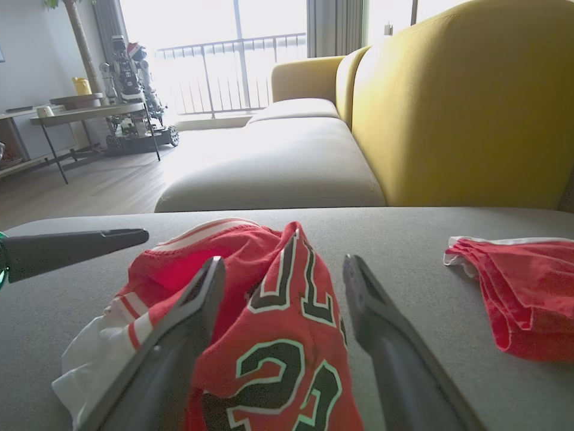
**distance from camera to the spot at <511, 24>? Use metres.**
The camera is 0.440 m from the spot at <511, 24>.

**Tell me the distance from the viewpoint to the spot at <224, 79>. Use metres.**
The depth is 3.452 m.

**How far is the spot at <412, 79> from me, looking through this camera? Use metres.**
Somewhere near 0.539 m.

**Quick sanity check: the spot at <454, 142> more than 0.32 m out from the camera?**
Yes

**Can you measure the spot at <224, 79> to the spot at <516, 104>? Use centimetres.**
Around 348.4 cm.

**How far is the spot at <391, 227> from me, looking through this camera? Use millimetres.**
Approximately 408 mm.

